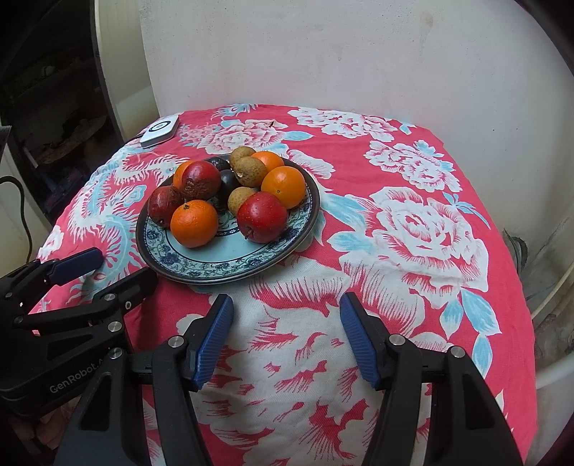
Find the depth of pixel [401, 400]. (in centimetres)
5 centimetres

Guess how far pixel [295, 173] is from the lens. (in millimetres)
150 millimetres

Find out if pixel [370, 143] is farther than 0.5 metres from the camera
no

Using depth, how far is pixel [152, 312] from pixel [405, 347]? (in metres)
0.14 metres

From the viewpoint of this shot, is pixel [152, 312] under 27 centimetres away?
yes

